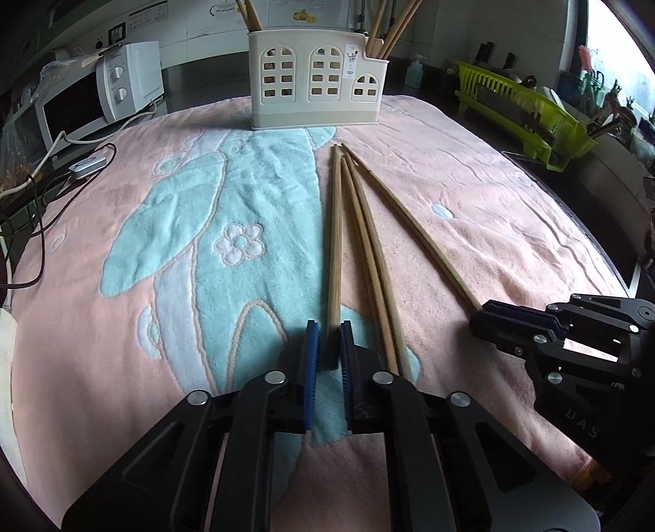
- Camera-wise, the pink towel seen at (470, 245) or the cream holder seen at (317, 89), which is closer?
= pink towel
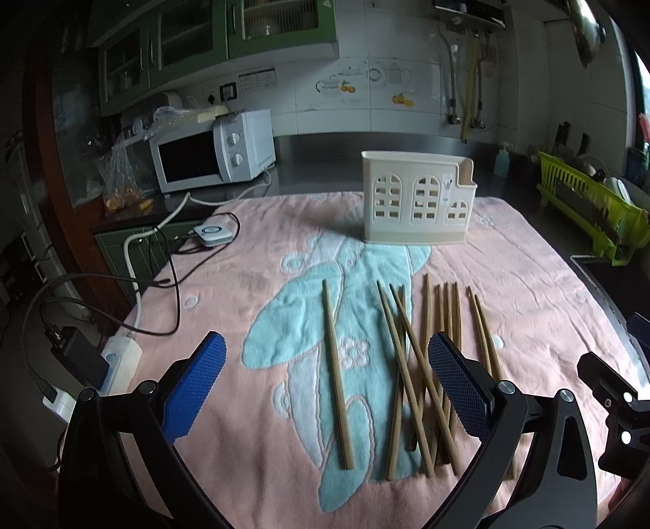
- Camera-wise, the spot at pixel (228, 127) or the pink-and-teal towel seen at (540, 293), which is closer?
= pink-and-teal towel seen at (540, 293)
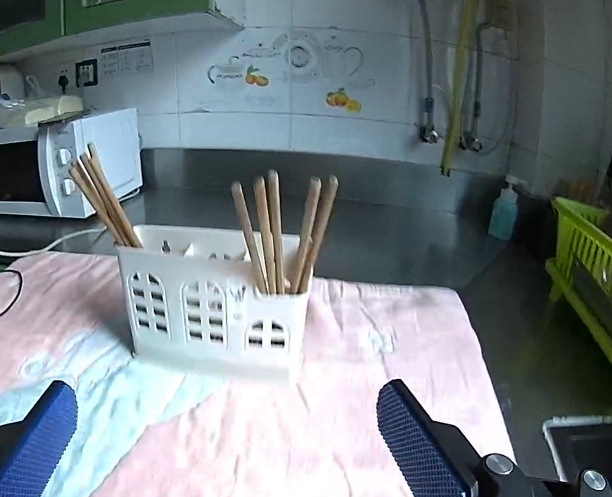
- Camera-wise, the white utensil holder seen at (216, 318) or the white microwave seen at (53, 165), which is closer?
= white utensil holder
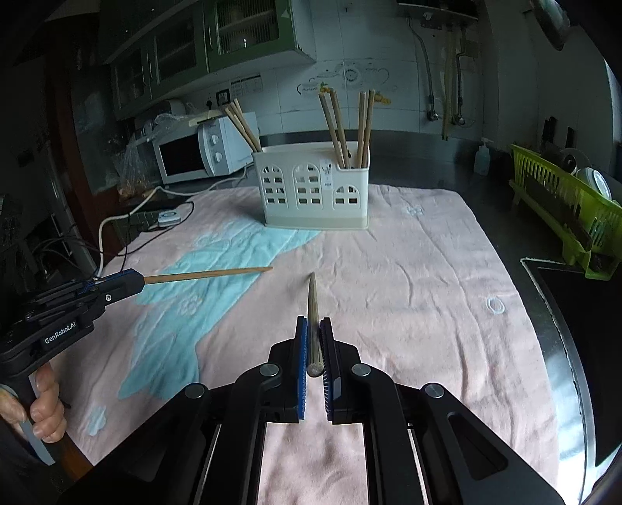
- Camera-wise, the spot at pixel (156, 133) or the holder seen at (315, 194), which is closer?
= holder seen at (315, 194)
